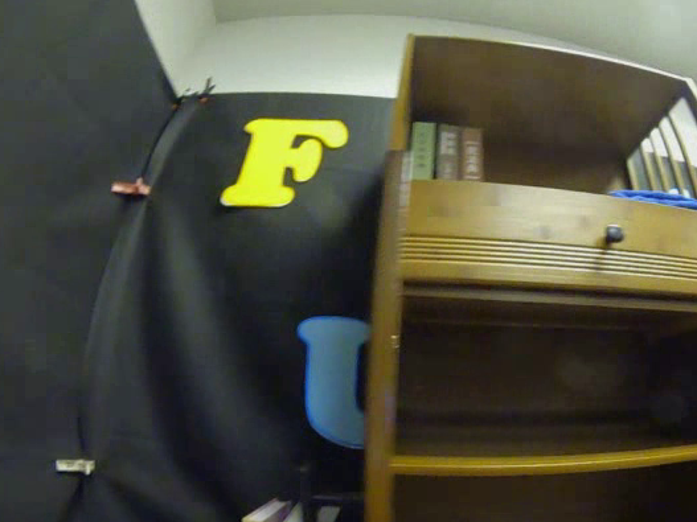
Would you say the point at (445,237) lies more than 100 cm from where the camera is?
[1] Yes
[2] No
2

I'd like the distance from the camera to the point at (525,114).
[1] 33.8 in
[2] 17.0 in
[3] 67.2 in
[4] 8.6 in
1

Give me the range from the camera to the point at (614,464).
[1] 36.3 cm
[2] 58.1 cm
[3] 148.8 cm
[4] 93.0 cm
1

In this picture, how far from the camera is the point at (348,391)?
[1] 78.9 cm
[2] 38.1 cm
1

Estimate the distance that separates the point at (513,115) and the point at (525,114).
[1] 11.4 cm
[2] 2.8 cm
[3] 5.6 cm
2

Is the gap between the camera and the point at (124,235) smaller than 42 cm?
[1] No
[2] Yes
1

